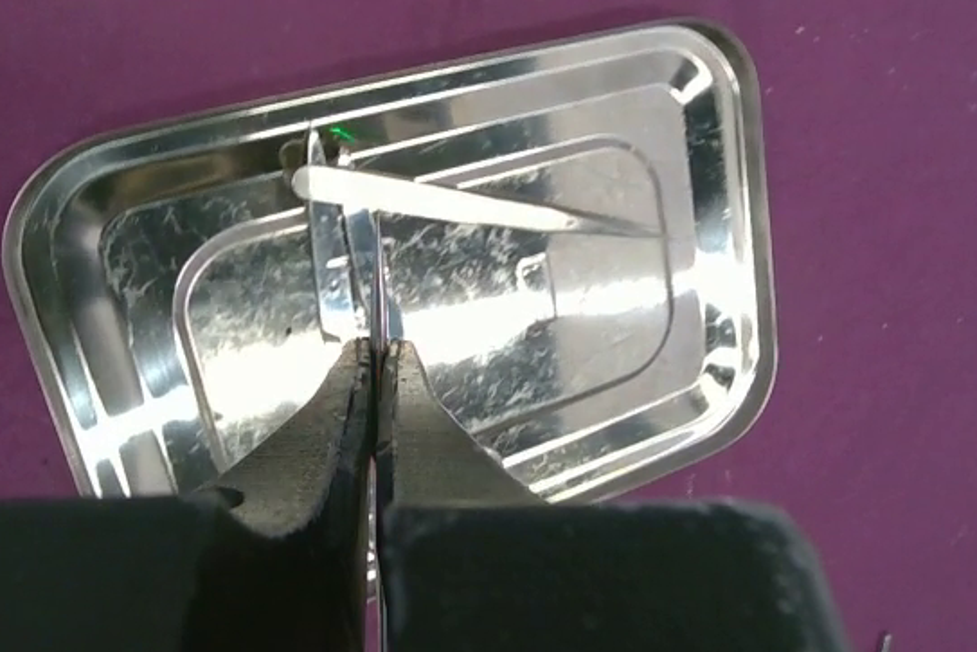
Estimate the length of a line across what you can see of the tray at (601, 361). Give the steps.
Real size ~ 25.3 cm
Edge pixels: (39, 371), (767, 234)
Apparent size = sqrt((767 - 39)**2 + (371 - 234)**2) = 741 px
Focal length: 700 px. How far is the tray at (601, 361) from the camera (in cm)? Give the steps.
Depth = focal length * real size / apparent size = 700 * 25.3 / 741 = 23.9 cm
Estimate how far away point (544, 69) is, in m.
0.229
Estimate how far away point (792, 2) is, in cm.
26.0
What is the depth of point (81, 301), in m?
0.195
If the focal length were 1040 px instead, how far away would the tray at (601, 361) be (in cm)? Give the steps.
Depth = focal length * real size / apparent size = 1040 * 25.3 / 741 = 35.5 cm
